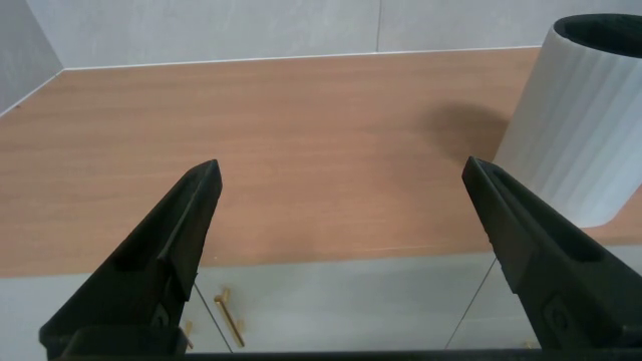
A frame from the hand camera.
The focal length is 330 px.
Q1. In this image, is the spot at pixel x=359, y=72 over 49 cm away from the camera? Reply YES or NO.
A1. YES

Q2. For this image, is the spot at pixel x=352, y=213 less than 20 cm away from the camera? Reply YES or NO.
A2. NO

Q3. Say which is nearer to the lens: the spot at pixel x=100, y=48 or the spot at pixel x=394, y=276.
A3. the spot at pixel x=394, y=276

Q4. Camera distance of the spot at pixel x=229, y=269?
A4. 35.2 cm

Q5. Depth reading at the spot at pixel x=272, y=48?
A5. 77.7 cm

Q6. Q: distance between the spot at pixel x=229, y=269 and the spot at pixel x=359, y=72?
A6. 53.1 cm

